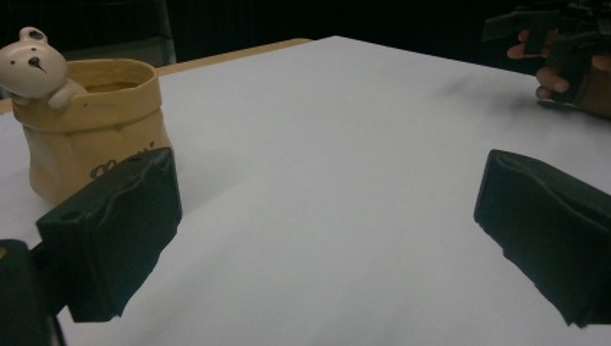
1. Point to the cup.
(90,126)
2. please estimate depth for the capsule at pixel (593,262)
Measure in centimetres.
not in this picture
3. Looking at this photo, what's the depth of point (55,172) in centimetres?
17.5cm
